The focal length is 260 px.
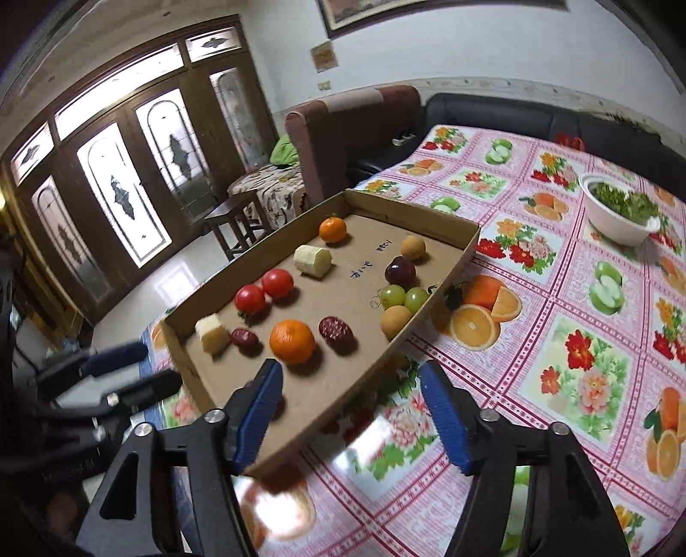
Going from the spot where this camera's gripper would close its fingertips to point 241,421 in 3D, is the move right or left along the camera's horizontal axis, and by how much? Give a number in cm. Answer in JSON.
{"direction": "left", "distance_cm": 3.6}

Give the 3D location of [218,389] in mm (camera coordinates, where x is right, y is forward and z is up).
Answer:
(-117, 205, -84)

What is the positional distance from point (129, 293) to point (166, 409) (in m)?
3.148

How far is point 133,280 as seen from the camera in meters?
2.277

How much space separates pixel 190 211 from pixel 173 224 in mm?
252

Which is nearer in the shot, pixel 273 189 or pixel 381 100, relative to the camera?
pixel 381 100

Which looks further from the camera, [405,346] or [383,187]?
[383,187]

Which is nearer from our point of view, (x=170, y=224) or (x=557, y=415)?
(x=557, y=415)

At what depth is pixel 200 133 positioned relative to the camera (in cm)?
217.2

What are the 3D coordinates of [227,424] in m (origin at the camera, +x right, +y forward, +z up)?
(-0.039, 0.071, -0.042)

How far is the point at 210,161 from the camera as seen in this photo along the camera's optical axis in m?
2.423

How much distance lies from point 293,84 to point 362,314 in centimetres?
308.1

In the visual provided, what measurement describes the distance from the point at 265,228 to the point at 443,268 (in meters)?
1.831

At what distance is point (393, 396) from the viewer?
17.9 cm

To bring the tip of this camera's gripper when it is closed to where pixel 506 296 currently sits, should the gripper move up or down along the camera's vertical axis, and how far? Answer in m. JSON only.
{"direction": "up", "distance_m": 0.035}

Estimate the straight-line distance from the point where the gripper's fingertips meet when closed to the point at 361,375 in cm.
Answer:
3.2

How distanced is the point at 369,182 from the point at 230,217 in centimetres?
140.6

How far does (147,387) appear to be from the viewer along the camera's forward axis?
0.351ft

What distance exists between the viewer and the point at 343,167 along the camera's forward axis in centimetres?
135.7

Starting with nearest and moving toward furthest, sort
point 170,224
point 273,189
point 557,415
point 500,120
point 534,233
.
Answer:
point 557,415 < point 534,233 < point 500,120 < point 273,189 < point 170,224

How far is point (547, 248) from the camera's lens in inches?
9.52

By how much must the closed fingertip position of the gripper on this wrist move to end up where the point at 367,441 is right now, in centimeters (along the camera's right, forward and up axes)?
(1.1, 2.9, -6.2)

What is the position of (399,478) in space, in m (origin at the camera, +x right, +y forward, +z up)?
(0.031, 0.135, -0.116)

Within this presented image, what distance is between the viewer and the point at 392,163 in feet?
4.128

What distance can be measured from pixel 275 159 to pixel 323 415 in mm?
2673

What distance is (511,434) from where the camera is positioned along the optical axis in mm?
64

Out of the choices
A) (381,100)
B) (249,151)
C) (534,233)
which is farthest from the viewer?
(249,151)
